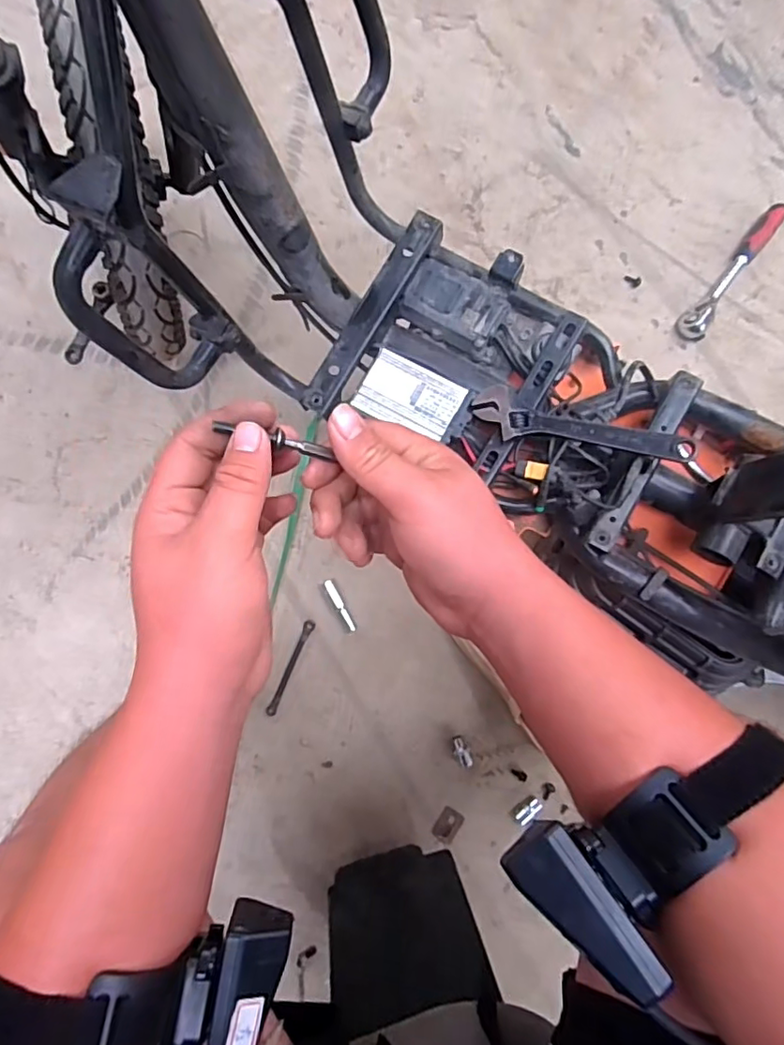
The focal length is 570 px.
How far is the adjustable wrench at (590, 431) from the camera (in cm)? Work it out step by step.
Edges: (471, 402), (687, 463)
True size across the view ≈ 20.6 cm
Size in the image = √((687 - 471)² + (463 - 402)²) = 224 px
Distance = focal length · true size / size in the image = 570 · 20.6 / 224 = 52.4 cm
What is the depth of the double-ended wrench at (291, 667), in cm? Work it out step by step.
Edges: (311, 620), (268, 716)
True size across the view ≈ 14.7 cm
Size in the image = √((311 - 268)² + (716 - 620)²) = 105 px
Distance = focal length · true size / size in the image = 570 · 14.7 / 105 = 79.8 cm
